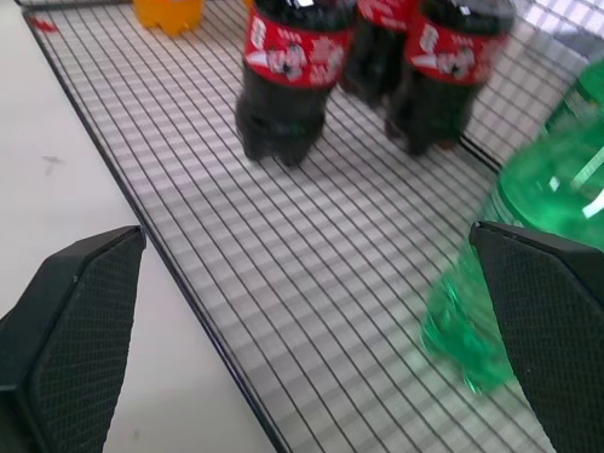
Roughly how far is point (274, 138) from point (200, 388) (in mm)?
160

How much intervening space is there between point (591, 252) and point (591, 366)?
18 mm

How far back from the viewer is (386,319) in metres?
0.260

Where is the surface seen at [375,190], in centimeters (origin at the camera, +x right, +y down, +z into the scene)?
(5.0, -2.5, 33.2)

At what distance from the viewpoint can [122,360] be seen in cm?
8.5

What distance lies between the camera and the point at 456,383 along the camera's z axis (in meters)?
0.242

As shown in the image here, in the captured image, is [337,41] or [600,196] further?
[337,41]

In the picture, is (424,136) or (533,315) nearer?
(533,315)

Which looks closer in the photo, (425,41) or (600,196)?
(600,196)

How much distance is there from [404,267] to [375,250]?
19 mm

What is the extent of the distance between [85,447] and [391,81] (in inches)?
13.97

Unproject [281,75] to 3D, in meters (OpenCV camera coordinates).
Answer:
(-0.012, -0.086, 0.270)

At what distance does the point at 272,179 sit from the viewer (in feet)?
1.039

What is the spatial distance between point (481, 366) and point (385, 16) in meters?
0.243

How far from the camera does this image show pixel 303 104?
28.5 cm

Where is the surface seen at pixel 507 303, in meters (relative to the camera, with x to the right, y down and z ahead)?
(0.038, 0.014, 0.091)

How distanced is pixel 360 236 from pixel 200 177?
0.352ft

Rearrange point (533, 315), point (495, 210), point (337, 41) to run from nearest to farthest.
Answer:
point (533, 315) → point (495, 210) → point (337, 41)

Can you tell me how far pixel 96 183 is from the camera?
0.278 m

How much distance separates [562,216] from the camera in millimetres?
170

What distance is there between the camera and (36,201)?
0.257m

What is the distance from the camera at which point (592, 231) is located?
0.166 metres

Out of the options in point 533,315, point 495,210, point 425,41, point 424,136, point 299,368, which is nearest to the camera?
point 533,315
